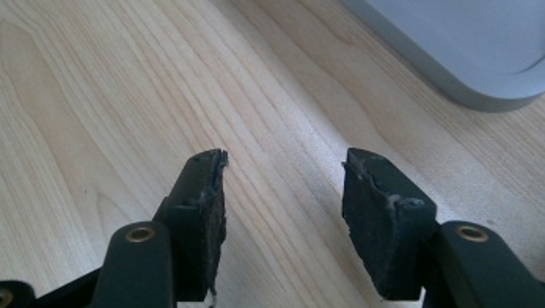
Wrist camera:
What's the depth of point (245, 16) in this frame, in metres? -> 0.162 m
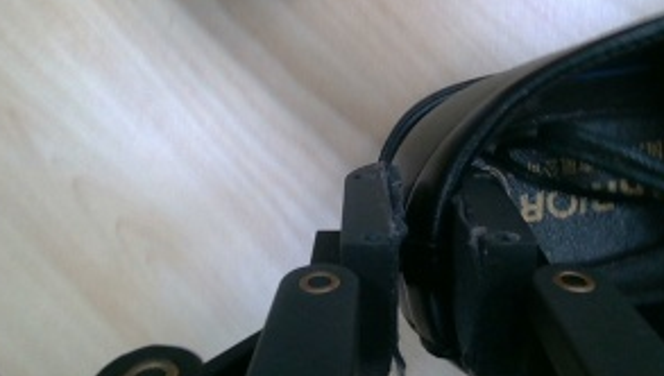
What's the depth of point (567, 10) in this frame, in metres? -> 0.166 m
